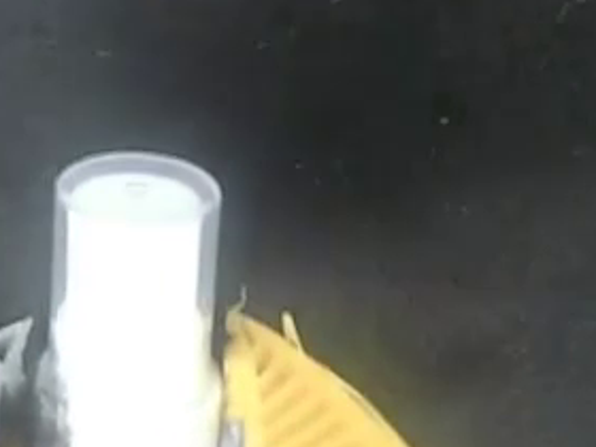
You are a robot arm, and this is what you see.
Query: Tell me how far into the scene point (156, 71) sits, measured from the camera. [m] Leave out the unit.
Result: 0.128
Query: How far are point (156, 71) and point (554, 296) from each other (m)? Leave out the unit.
Result: 0.075
Query: i need the depth for point (524, 164)
[m] Leave out the unit.
Result: 0.147
Query: Compute the depth of point (539, 50) in camera coordinates. [m] Leave out the unit.
Result: 0.137
Query: Report the depth value at point (275, 86). [m] Leave out the unit.
Result: 0.133
Query: closest to cam between point (386, 37) and point (439, 441)?
Result: point (386, 37)
